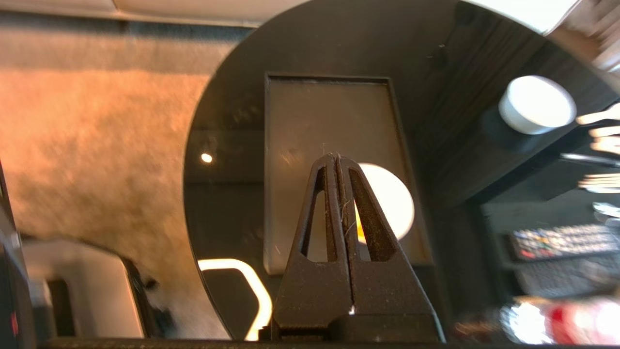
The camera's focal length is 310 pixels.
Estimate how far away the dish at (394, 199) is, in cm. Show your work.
Actual span ≈ 10.3 cm
Opposite edges: (378, 165), (409, 229)
Span in the image = sqrt((409 - 378)^2 + (229 - 165)^2) = 71 px
Depth = focal length * actual span / span in the image = 310 * 10.3 / 71 = 45.0 cm
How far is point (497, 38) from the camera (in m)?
0.708
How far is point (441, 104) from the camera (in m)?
0.608
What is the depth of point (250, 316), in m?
0.407
